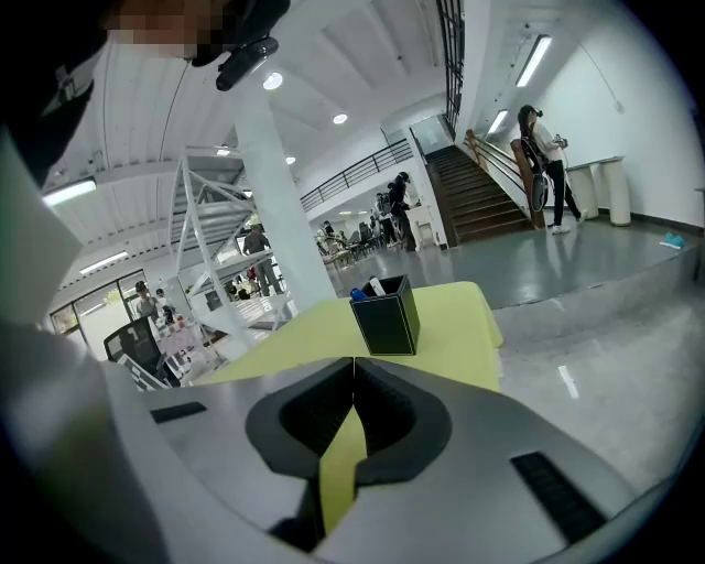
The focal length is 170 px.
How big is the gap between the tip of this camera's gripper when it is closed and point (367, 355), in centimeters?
21.8

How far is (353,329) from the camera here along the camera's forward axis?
408 mm

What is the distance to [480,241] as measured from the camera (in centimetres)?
205.0

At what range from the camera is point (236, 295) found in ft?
15.830

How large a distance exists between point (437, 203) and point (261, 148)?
226.1 cm

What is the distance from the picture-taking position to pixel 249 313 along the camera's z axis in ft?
4.065

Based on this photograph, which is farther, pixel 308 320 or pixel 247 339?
pixel 247 339

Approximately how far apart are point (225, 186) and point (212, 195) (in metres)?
0.118

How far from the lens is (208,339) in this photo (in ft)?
6.477

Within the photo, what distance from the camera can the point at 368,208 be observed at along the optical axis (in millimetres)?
6296

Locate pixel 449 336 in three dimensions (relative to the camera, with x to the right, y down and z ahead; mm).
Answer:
(167, 107, 258)

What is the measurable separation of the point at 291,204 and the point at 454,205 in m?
3.008

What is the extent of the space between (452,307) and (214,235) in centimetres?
202.5

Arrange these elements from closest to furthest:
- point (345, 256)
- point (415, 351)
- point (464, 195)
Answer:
point (415, 351) < point (345, 256) < point (464, 195)

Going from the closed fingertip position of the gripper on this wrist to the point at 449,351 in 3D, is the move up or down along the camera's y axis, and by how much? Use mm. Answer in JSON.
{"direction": "down", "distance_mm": 67}

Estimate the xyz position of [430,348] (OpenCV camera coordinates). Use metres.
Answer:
(0.127, 0.123, 0.252)

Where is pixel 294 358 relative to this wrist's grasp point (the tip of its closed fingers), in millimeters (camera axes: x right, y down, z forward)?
(-136, 148, 257)

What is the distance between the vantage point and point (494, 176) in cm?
255.7

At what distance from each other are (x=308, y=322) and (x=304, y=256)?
0.714 m

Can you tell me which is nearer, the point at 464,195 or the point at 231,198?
the point at 231,198

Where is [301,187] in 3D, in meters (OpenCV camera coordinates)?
(-2.294, -3.797, 6.591)

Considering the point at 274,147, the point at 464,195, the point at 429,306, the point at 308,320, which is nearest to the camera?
the point at 429,306

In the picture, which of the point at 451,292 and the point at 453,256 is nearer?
the point at 451,292

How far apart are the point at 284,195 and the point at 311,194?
21.561ft

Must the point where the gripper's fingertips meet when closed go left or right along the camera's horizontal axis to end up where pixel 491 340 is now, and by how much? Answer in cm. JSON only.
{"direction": "right", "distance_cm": 22.0}

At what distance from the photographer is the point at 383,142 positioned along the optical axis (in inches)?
216.00

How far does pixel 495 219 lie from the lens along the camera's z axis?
212.3 centimetres
